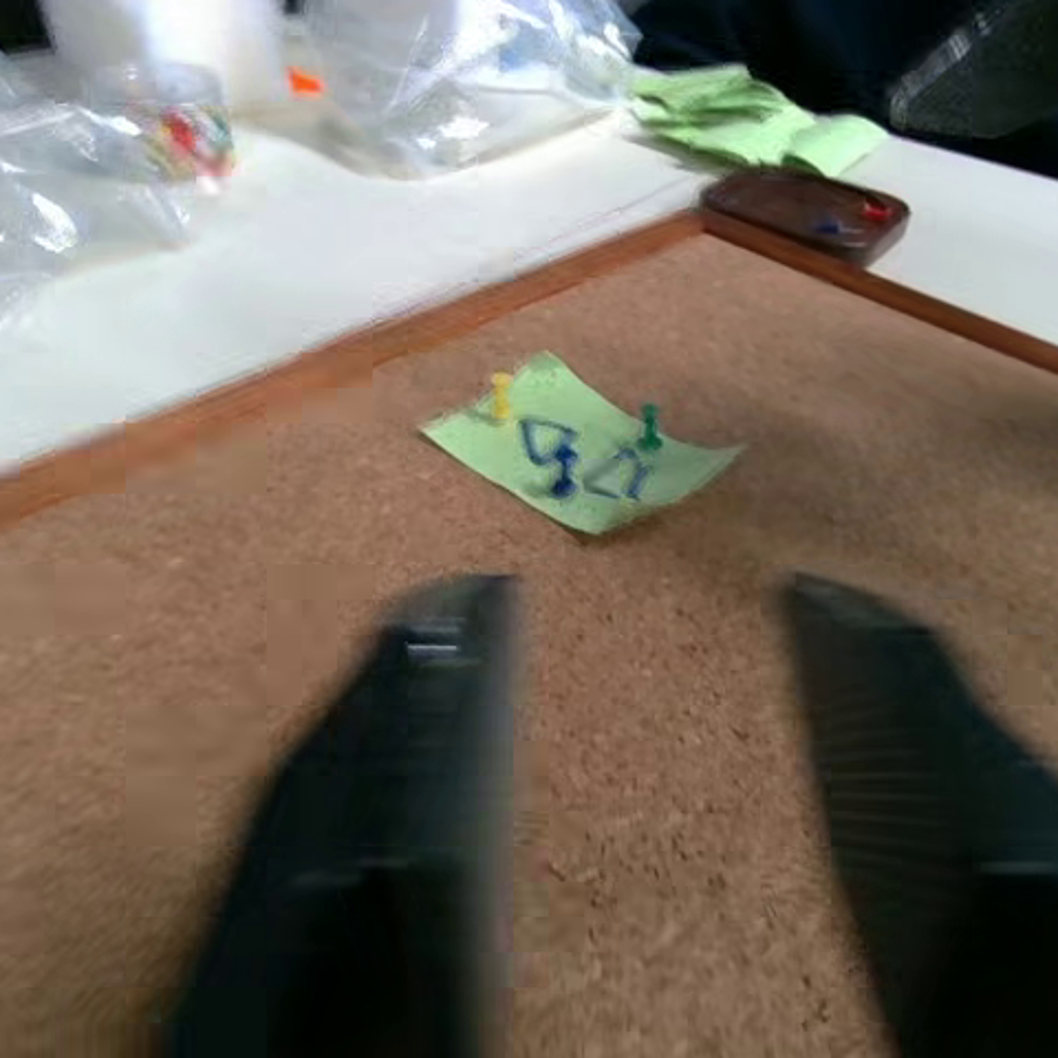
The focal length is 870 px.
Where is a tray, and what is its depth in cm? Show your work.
Position in the image: (807, 214)
Edges: (728, 174), (896, 242)
Size in the image = √((896 - 728)² + (242 - 174)²) = 181 px
Real size ≈ 9.1 cm
Distance = focal length × real size / size in the image = 870 × 9.1 / 181 = 43.7 cm
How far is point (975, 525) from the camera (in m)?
0.234
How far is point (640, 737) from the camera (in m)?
0.174
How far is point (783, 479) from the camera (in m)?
0.244
